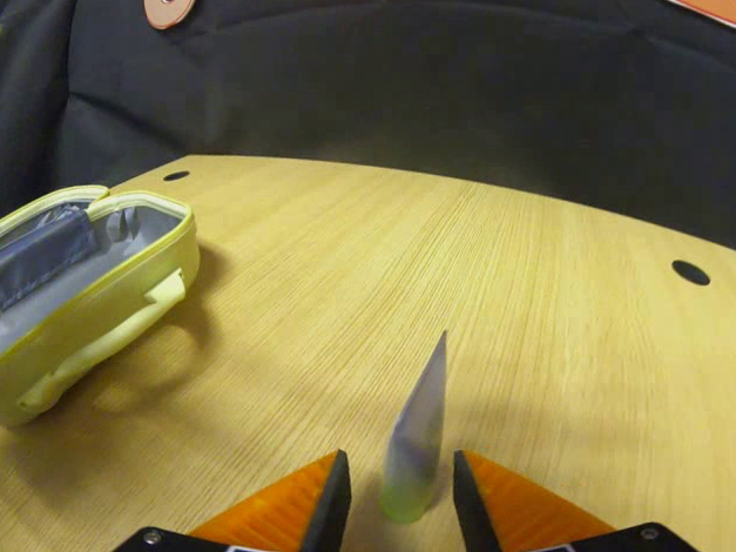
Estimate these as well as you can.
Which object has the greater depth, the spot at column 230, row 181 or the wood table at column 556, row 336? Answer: The spot at column 230, row 181
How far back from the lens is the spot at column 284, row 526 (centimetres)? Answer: 8.3 centimetres
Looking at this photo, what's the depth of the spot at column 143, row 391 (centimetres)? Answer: 22.9 centimetres
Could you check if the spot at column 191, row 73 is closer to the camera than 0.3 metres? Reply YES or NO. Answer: NO
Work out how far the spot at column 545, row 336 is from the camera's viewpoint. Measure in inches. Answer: 10.4 inches
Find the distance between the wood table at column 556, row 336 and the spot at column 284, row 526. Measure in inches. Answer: 9.9 inches
